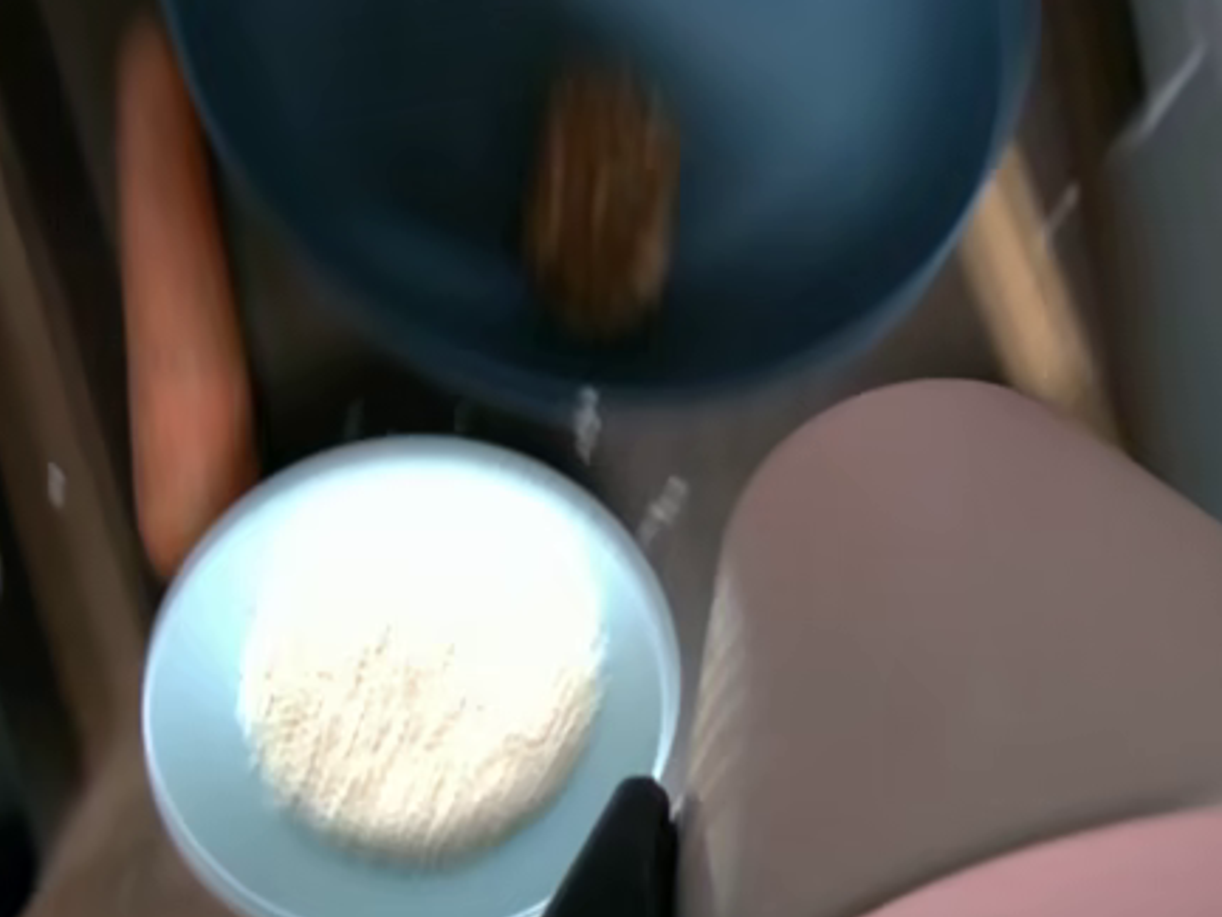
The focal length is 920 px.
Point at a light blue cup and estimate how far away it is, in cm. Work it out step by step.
Position in the image: (357, 907)
Edges: (224, 901), (576, 486)
Span in the image = sqrt((576 - 224)**2 + (901 - 486)**2) = 544 px
True span ~ 12.4 cm
Distance = focal length * true span / span in the image = 920 * 12.4 / 544 = 21.0 cm
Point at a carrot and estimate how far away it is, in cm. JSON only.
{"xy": [187, 359], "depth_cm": 21.7}
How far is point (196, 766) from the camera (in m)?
0.21
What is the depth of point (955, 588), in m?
0.08
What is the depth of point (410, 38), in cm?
23.9
